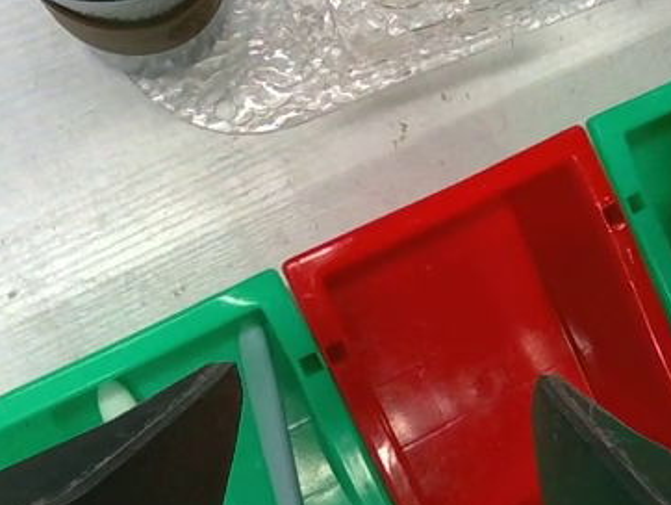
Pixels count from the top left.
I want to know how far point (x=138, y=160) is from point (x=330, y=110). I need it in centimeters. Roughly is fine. 8 centimeters
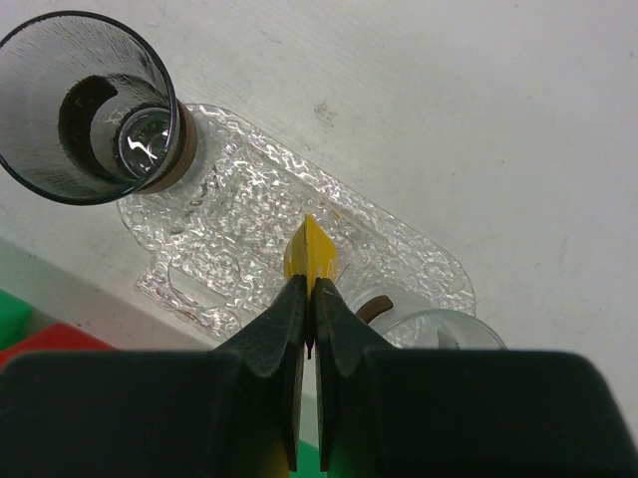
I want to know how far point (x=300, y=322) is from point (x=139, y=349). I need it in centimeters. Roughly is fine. 24 centimeters
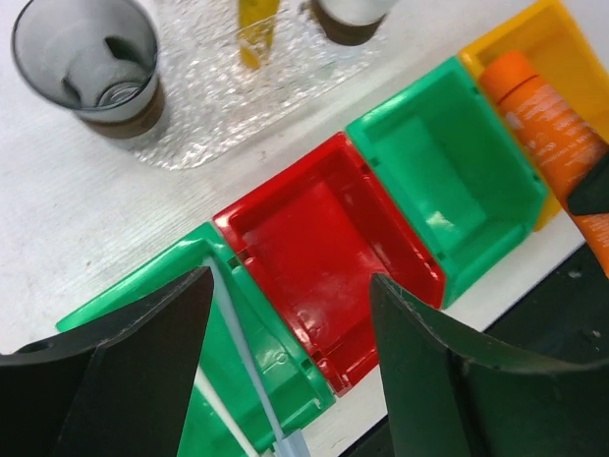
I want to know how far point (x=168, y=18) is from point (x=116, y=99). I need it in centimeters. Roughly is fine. 10 centimeters
